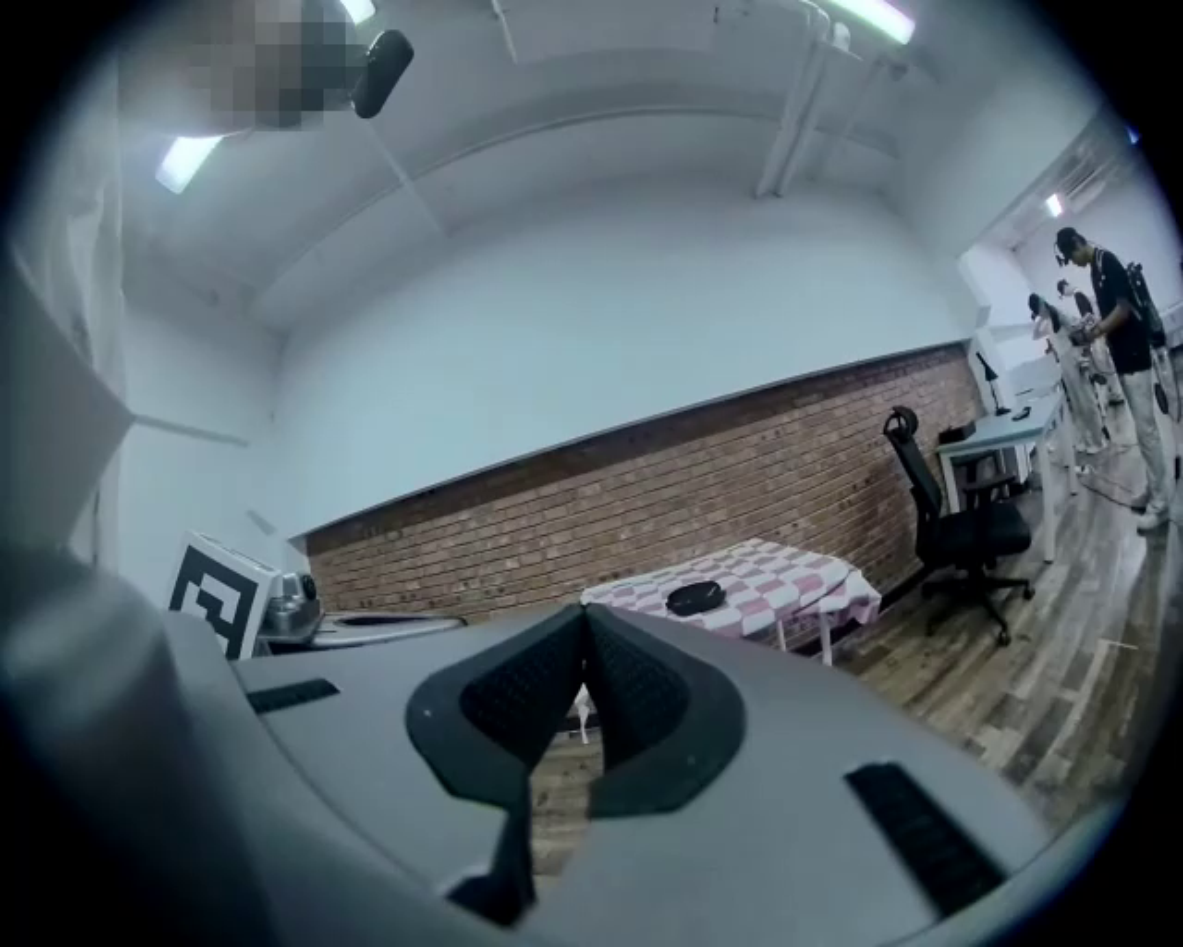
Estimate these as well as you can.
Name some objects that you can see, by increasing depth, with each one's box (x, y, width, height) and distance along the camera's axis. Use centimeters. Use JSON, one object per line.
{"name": "pink checkered tablecloth", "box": [580, 540, 300, 98], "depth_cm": 71.0}
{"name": "black pouch", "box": [665, 581, 61, 37], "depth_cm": 73.9}

